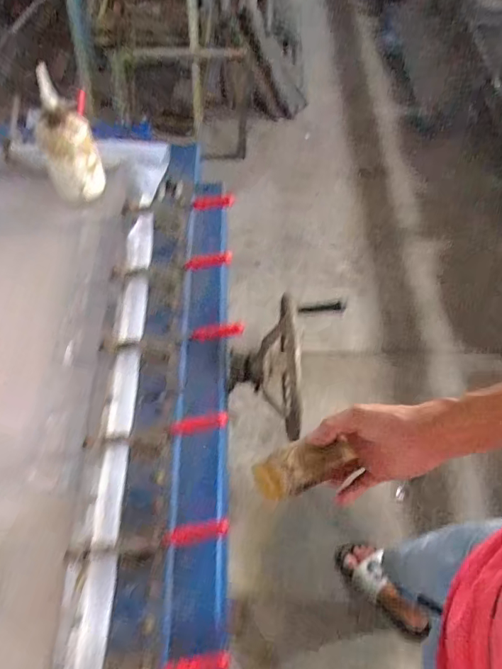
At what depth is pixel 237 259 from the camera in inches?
68.15

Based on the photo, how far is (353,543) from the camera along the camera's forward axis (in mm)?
1391

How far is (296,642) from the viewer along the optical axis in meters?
1.244

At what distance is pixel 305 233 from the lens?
169.8cm

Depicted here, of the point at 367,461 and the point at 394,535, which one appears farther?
the point at 394,535

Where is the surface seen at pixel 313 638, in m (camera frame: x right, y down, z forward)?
(0.161, 0.782, 1.253)

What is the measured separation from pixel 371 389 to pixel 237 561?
651 mm

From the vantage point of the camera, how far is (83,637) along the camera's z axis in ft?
1.944

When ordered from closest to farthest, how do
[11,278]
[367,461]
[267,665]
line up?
[367,461], [11,278], [267,665]

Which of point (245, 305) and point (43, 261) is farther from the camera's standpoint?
point (245, 305)

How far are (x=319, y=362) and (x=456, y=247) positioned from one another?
0.641 meters

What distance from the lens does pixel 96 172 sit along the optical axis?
0.916 metres

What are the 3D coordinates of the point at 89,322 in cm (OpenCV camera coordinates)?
(-28.3, -2.2, 85.4)

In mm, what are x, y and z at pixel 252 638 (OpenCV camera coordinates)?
(3, 774, 1238)

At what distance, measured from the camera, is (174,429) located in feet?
2.342

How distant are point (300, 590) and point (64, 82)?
2.050m

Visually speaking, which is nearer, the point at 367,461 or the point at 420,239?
the point at 367,461

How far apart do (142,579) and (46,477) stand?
202 mm

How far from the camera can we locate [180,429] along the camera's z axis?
705 millimetres

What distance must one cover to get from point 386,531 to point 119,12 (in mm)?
1954

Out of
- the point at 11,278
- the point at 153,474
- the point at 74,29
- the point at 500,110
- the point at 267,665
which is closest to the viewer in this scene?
the point at 153,474

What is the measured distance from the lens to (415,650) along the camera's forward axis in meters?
1.210

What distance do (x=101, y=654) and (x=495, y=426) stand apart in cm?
52.6
